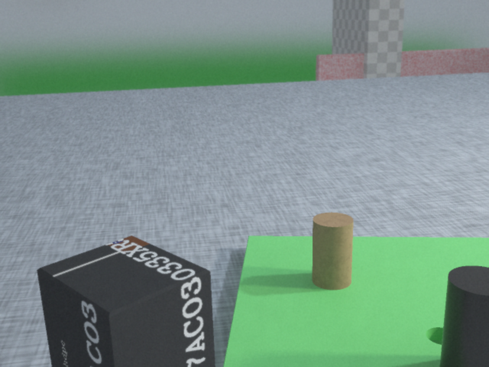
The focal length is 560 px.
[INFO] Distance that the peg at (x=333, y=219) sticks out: 1.5 inches
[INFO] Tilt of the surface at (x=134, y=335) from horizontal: 90°
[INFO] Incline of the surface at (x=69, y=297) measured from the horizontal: 89°
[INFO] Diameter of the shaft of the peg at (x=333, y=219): 0.9 inches
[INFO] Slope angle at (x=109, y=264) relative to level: 0°
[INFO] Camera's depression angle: 18°
